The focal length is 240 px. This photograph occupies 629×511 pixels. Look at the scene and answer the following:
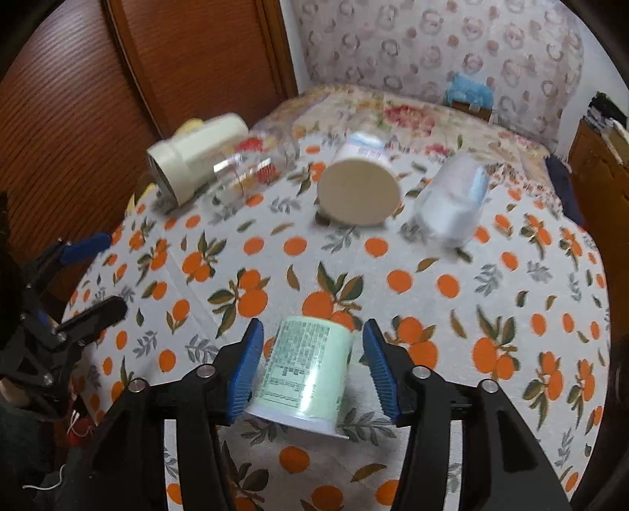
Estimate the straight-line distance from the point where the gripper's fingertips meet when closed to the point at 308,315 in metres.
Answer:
0.052

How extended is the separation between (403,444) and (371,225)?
0.608 feet

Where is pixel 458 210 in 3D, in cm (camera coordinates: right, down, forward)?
(12.1, -4.5, 17.3)

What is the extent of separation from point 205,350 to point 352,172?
0.609 ft

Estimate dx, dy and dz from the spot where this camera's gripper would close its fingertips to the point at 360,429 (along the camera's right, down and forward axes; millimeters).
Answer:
(30, 71, 1)

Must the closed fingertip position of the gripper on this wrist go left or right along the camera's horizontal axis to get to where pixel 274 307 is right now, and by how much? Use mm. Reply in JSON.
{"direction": "left", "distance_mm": 32}

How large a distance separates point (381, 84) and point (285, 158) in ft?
6.389

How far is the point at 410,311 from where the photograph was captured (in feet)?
0.559

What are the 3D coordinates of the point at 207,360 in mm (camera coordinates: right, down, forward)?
(-85, 76, 170)

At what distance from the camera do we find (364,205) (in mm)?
201

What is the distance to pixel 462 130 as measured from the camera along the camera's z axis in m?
0.806

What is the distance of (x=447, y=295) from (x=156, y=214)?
0.367 metres

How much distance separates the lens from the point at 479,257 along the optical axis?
0.184 m

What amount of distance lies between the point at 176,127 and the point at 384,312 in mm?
935

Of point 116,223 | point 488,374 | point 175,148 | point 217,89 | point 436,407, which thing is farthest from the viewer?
point 217,89

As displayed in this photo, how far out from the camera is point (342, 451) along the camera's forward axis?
0.123 m

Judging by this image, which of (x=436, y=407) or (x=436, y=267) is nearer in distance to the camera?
(x=436, y=407)

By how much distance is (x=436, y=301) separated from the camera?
17.1cm

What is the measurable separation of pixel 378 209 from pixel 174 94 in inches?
35.16

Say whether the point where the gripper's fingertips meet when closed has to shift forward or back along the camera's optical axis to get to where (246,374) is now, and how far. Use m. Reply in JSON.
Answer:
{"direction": "back", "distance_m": 0.046}

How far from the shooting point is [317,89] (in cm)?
109.8

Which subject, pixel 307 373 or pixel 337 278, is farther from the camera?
pixel 337 278

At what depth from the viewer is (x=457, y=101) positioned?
1196 mm

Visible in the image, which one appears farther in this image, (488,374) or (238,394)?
(488,374)

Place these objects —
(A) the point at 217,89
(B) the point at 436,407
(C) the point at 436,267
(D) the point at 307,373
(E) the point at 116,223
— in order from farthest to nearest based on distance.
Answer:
(A) the point at 217,89
(E) the point at 116,223
(C) the point at 436,267
(D) the point at 307,373
(B) the point at 436,407

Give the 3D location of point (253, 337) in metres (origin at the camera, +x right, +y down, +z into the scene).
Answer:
(-0.026, 0.031, 0.100)

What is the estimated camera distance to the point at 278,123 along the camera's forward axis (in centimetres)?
84.0
